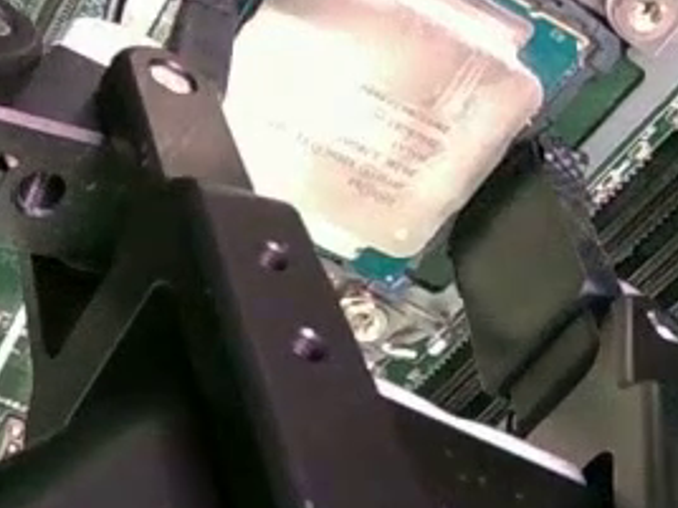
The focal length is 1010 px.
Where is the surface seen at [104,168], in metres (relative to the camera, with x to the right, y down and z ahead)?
(-0.024, -0.009, 0.103)

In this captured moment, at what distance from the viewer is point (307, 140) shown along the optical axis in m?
0.146

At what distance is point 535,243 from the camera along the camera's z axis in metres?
0.136

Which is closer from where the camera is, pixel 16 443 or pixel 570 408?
pixel 570 408

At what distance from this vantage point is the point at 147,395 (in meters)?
0.076

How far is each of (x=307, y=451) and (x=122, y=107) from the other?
0.049 metres

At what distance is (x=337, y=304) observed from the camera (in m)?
0.083

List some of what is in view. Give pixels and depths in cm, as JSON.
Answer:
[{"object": "pale silver-grey square cpu", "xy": [383, 92], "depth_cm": 14.2}]

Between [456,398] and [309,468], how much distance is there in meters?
0.127

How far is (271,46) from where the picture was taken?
0.138 m

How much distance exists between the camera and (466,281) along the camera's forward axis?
0.147 metres

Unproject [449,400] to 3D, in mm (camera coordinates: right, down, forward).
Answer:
(20, 27, 191)

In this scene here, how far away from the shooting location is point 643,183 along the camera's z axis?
16.1 cm

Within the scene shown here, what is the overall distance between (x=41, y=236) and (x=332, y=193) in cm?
5.6

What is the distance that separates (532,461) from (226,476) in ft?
0.109

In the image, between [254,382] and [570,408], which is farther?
[570,408]

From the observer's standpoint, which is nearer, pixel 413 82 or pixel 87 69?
pixel 87 69

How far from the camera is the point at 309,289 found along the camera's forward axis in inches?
3.26
